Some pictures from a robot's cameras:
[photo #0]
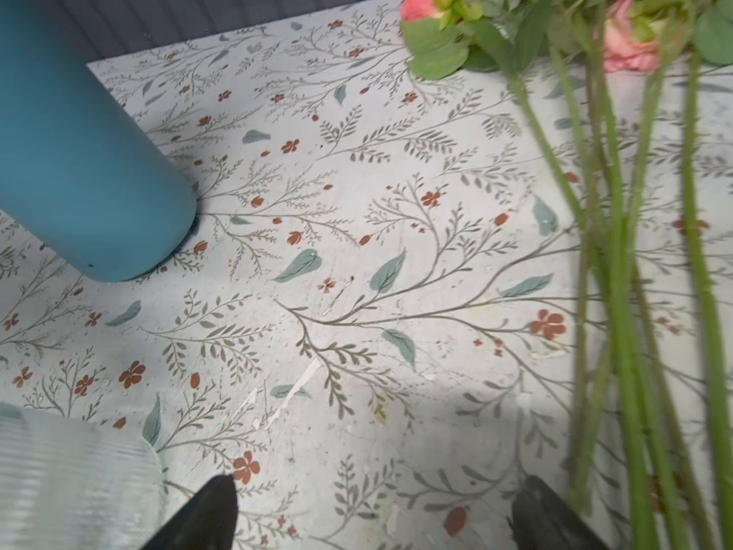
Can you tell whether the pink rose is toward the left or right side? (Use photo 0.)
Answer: right
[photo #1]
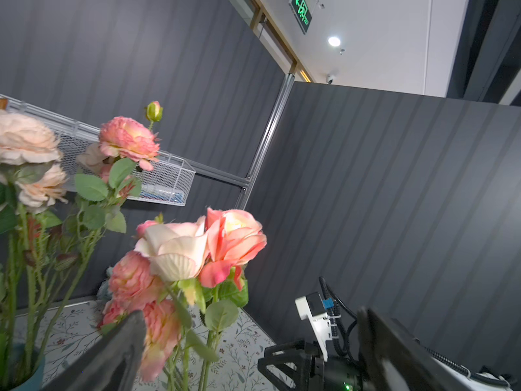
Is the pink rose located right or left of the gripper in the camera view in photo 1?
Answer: left
